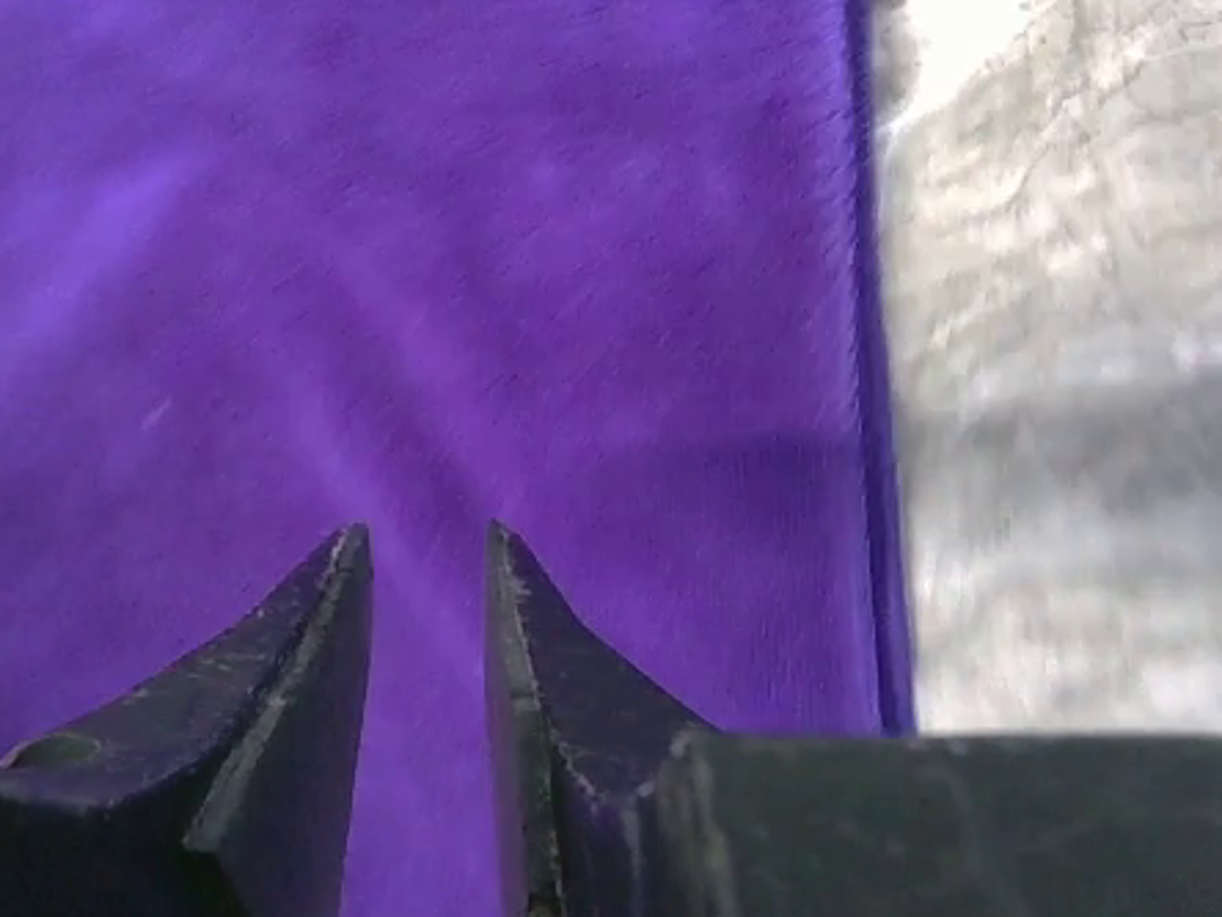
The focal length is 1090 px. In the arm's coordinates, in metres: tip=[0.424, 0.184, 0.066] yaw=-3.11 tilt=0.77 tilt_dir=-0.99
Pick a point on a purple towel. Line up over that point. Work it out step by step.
Purple towel: at (405, 188)
Spot straight below the gripper: (564, 467)
Error right in the picture ≈ -0.031 m
Error up in the picture ≈ 0.048 m
Picture right, in the arm's axes = (cos(yaw), sin(yaw)) = (cos(-3.11), sin(-3.11)) = (-1.000, -0.032)
Picture up, in the arm's axes = (-sin(yaw), cos(yaw)) = (0.032, -1.000)
Move = error right · picture right + error up · picture up = -0.031 · (-1.000, -0.032) + 0.048 · (0.032, -1.000) = (0.033, -0.047) m
Target = tip + move = (0.424, 0.184) + (0.033, -0.047) = (0.457, 0.137) m
Length of the move = √(0.033² + (-0.047)²) = 0.057 m
Lined up before moving (within 0.02 m)? 0.057 ≥ 0.02, so no
